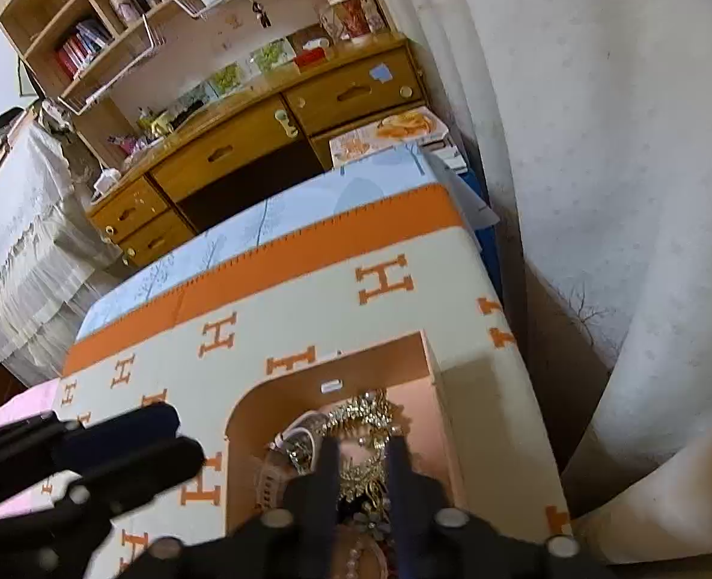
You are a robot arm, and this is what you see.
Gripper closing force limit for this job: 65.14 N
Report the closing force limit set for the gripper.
The gripper's closing force limit is 65.14 N.
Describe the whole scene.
A pale pink open container of jewelry sits on a cream surface with orange H-shaped patterns and an orange band, with dark gripper parts in the foreground. Behind it is a wooden desk with drawers and cluttered shelves above. Whitish fabric hangs on the right, and a white lacy cover is on the left.
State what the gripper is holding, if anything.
The gripper doesn't appear to be holding anything; its fingers are open over the pink container.
From where the camera is, is point x=293, y=440 the more distant one compared to point x=146, y=165? (yes/no)
no
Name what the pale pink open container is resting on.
The cream cloth with orange H patterns
